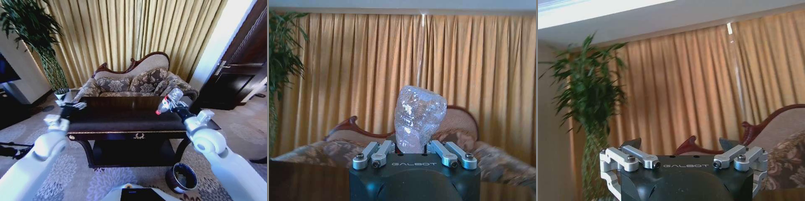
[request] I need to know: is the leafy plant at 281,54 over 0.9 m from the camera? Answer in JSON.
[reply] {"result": true}
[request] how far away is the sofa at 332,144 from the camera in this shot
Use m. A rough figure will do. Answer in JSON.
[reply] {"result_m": 1.6}
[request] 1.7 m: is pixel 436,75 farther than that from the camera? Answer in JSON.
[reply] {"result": true}
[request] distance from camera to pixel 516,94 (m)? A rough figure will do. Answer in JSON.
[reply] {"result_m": 2.2}
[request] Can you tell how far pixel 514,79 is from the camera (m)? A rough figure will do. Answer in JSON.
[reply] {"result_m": 2.3}
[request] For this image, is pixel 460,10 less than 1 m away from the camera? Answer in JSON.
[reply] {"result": false}
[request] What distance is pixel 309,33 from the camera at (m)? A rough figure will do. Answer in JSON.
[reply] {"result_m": 2.4}
